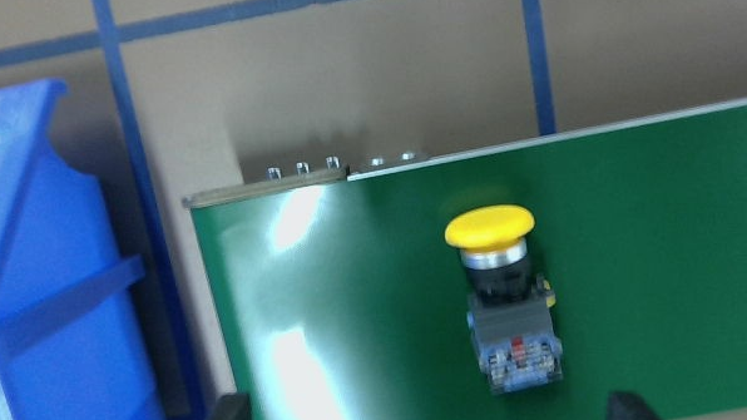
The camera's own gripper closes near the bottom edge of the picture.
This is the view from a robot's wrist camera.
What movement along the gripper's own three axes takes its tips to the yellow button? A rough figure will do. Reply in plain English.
34 millimetres right, 30 millimetres up and 111 millimetres forward.
